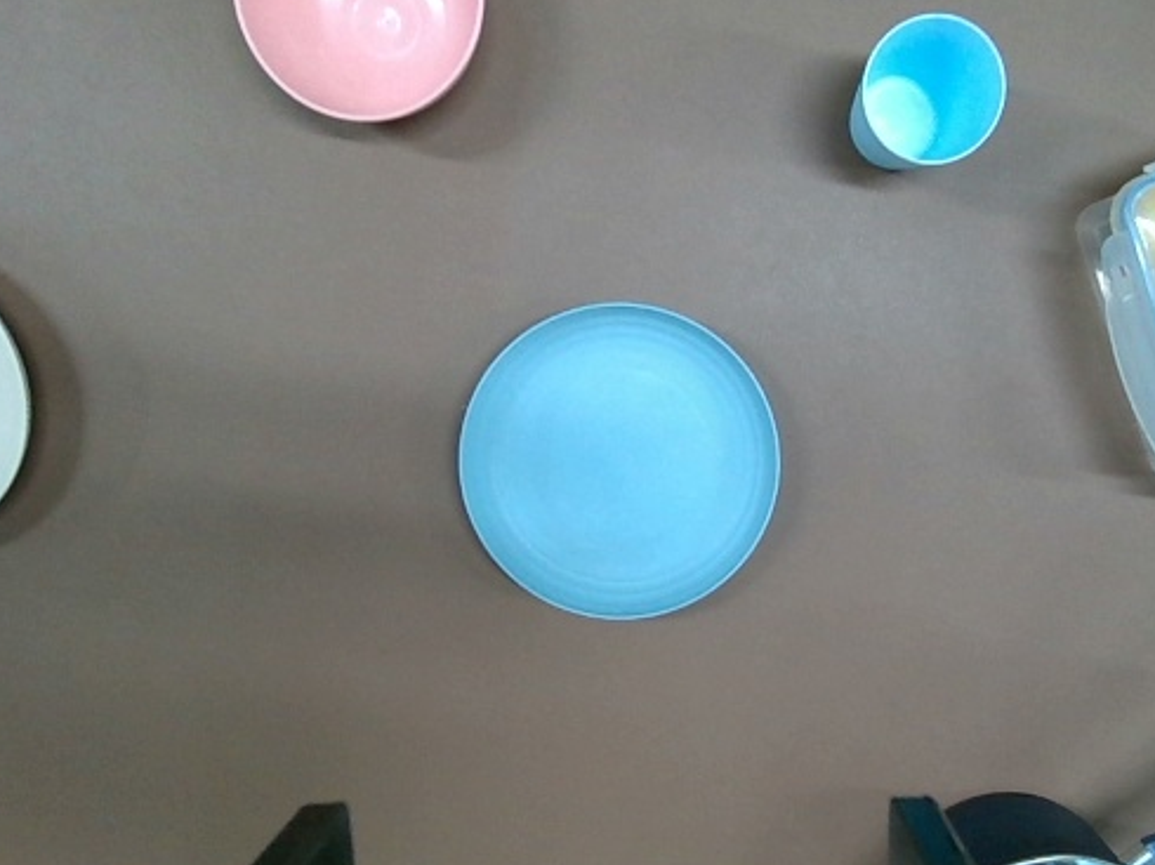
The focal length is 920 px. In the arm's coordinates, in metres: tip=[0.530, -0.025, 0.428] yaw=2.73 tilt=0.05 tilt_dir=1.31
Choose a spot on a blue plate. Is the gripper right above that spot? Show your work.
Blue plate: pixel (616, 458)
Spot straight below the gripper: (656, 465)
Error right in the picture ≈ -0.025 m
Error up in the picture ≈ 0.005 m
Picture right, in the arm's axes = (cos(yaw), sin(yaw)) = (cos(2.73), sin(2.73)) = (-0.916, 0.400)
Picture up, in the arm's axes = (-sin(yaw), cos(yaw)) = (-0.400, -0.916)
Move = error right * picture right + error up * picture up = -0.025 * (-0.916, 0.400) + 0.005 * (-0.400, -0.916) = (0.021, -0.015) m
Target = tip + move = (0.530, -0.025) + (0.021, -0.015) = (0.551, -0.040) m
Distance to move = sqrt(0.021^2 + (-0.015)^2) = 0.026 m
Lined up (within 0.02 m)? 0.026 >= 0.02, so no
